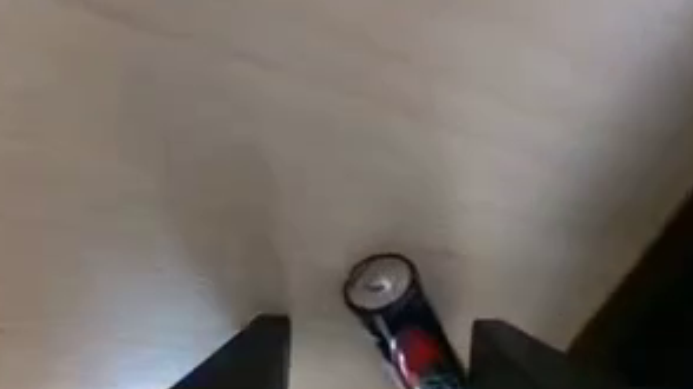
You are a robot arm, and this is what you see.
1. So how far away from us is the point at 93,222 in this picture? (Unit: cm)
Looks like 9 cm.
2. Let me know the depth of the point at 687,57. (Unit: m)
Roughly 0.10 m from the viewpoint.
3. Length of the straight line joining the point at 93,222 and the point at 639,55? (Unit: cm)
Roughly 7 cm in a straight line.
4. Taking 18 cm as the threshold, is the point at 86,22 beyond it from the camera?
no
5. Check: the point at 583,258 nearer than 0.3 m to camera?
yes
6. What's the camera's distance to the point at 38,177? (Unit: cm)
I'd estimate 8 cm.
